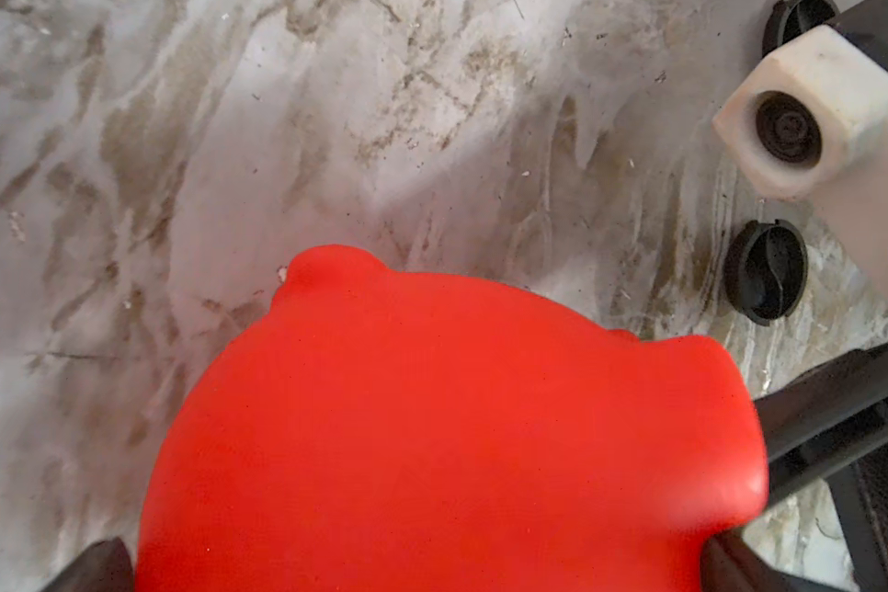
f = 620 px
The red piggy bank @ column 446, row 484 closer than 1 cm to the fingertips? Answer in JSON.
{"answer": false}
